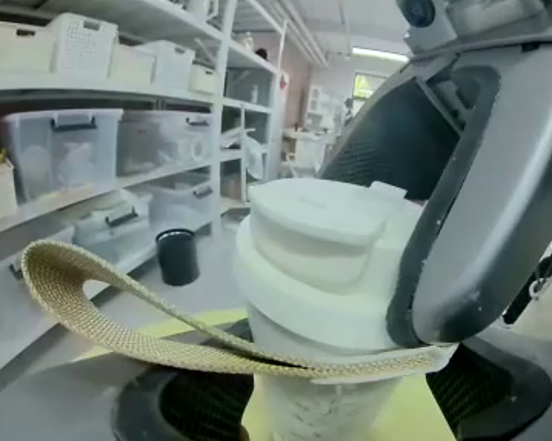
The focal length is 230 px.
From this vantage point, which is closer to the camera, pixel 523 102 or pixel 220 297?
pixel 523 102

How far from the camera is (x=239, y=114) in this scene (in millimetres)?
2059

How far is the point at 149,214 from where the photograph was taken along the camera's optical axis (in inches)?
50.36

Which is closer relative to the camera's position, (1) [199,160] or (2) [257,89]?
(1) [199,160]

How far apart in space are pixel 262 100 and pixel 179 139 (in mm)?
1417

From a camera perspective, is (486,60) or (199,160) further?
(199,160)

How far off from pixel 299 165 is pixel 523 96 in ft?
8.458

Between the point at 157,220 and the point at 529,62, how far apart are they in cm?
151.3

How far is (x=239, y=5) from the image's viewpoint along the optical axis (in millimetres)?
1504

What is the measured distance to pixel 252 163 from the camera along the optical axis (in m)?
2.133

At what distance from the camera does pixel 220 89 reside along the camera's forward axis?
4.887 feet

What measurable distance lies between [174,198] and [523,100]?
1.497 meters

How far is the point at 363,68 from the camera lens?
4.056 m

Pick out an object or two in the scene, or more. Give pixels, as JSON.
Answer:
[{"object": "woven tan strap", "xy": [97, 288]}]

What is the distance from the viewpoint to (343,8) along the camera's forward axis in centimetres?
267.7

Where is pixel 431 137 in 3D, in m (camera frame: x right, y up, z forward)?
(0.095, 0.053, 0.118)

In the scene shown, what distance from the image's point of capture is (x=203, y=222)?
67.51 inches

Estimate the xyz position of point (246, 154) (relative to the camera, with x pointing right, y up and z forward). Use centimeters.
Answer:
(-26.4, 56.8, 200.6)
